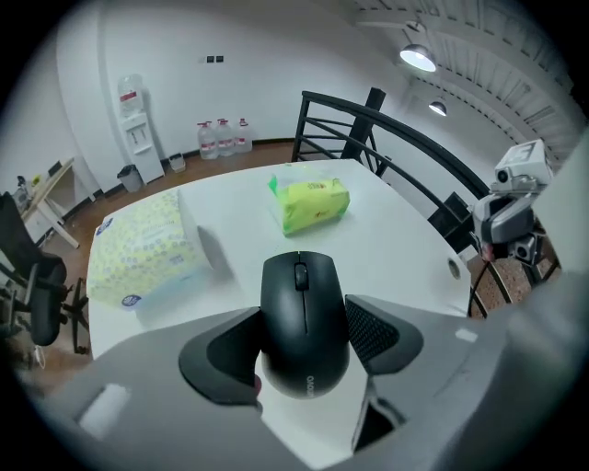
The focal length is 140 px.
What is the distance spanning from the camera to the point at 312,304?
0.308 ft

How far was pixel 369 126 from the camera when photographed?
1.408 meters

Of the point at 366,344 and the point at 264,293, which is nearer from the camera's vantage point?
the point at 366,344

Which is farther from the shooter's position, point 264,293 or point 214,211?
point 214,211

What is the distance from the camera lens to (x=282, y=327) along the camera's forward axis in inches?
3.40

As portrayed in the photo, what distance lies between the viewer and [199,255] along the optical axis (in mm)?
131

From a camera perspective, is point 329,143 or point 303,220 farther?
point 329,143

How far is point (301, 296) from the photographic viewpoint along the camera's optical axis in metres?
0.096

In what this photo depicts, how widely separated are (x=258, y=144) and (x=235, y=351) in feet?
9.008

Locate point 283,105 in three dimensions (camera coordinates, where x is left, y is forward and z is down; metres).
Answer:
(0.238, 1.837, -2.120)

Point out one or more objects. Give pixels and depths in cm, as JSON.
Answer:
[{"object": "black computer mouse", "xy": [304, 322], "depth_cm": 8.7}, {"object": "white table", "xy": [406, 258], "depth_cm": 24.8}]

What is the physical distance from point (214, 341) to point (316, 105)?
117.38 inches

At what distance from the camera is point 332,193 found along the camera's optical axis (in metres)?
0.225

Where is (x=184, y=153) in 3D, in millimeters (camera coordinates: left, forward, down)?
(1672, 1548, -1169)

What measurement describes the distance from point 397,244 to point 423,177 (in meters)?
3.281

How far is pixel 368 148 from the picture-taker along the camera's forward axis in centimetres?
75.0

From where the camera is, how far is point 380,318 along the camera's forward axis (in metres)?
0.062

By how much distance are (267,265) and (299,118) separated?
1.471m
